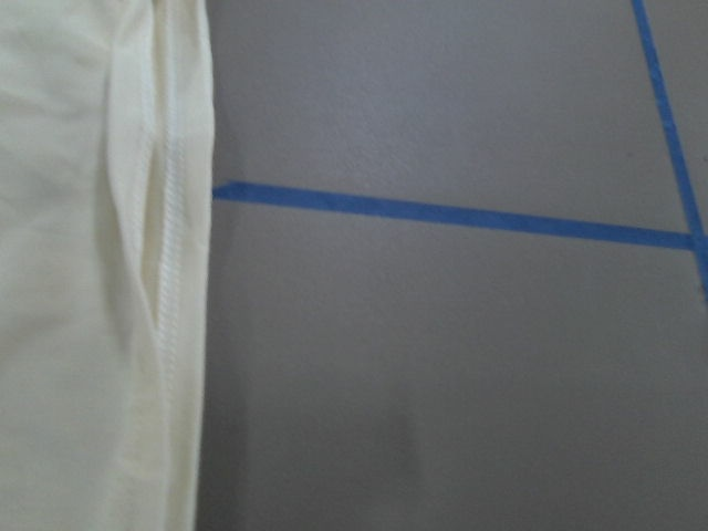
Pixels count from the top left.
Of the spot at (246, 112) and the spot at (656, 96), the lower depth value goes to the spot at (246, 112).
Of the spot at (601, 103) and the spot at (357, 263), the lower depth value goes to the spot at (357, 263).
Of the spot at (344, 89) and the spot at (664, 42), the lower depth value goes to the spot at (344, 89).
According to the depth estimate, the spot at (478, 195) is 26.3cm from the camera.
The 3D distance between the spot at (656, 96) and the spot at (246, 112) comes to 25.5cm.
